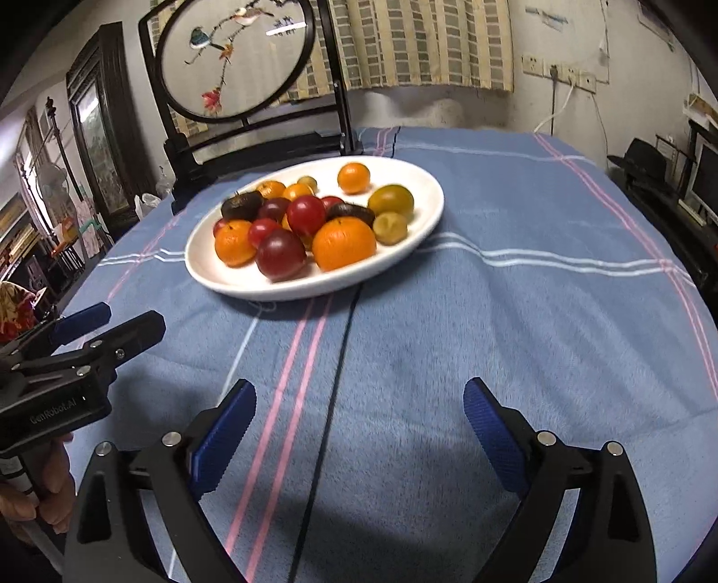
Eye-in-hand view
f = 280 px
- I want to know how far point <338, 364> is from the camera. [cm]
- 16.3 centimeters.
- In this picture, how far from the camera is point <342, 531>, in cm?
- 9.7 centimeters.
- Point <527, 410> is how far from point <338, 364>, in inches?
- 4.4 inches.
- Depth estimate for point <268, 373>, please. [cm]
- 16.5 centimeters.
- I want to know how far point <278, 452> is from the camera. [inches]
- 5.1 inches.
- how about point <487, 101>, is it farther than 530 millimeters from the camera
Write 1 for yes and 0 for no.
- 1
